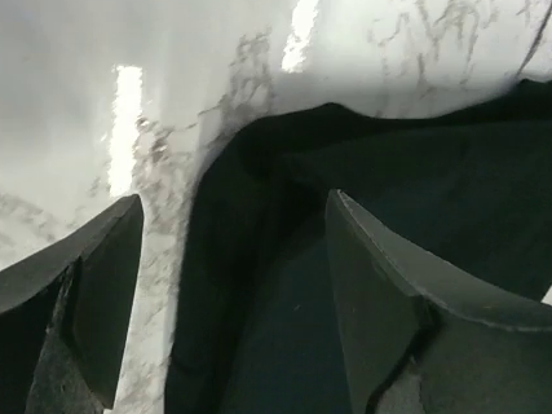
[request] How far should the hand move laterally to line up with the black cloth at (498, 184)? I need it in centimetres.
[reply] 12.6 cm to the right
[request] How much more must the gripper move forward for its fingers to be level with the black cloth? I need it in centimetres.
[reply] 5.4 cm
